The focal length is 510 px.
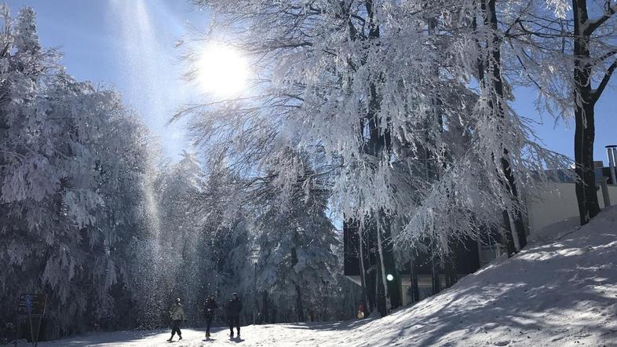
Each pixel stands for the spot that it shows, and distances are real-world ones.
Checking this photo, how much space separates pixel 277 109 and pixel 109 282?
15468mm

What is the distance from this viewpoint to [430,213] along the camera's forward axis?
10.3 metres

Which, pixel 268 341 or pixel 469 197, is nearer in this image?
pixel 469 197

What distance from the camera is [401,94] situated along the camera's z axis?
9750mm

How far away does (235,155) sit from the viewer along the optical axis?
14.8m

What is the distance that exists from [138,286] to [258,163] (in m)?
16.7

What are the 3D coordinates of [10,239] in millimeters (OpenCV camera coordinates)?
(-11030, 2427, 18750)

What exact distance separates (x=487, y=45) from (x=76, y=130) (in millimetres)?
17064

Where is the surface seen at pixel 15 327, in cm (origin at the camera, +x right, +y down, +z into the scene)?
(-1160, 610, 2003)

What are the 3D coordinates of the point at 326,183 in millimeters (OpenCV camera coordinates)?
(521, 289, 14938)

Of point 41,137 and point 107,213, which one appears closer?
point 41,137

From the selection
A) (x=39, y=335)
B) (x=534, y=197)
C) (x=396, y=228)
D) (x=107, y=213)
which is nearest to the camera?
(x=534, y=197)

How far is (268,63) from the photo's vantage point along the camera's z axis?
13.3 metres

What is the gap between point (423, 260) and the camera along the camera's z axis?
30.3 meters

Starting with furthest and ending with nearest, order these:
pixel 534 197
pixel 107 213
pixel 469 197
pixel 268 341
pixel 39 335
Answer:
pixel 107 213 → pixel 39 335 → pixel 268 341 → pixel 534 197 → pixel 469 197

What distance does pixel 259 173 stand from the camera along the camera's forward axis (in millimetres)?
15305

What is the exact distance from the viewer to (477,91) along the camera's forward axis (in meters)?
12.9

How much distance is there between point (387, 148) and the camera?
547 inches

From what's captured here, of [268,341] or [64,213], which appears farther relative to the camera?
[64,213]

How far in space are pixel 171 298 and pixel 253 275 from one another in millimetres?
7975

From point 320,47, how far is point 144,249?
20.4 metres

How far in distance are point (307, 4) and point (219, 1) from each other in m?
2.23

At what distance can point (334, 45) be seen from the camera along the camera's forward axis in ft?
35.3
